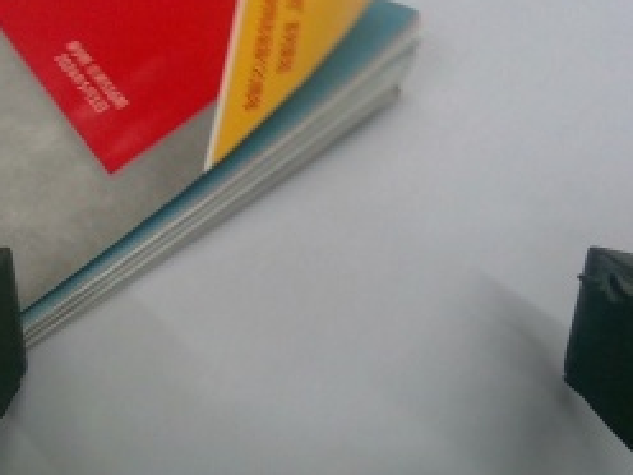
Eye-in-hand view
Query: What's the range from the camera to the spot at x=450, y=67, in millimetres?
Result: 127 mm
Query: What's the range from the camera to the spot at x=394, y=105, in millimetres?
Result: 121 mm
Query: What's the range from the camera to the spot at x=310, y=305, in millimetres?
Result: 101 mm
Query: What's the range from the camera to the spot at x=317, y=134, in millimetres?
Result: 115 mm
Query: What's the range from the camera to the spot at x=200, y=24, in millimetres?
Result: 122 mm
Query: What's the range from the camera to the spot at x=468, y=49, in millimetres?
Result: 130 mm
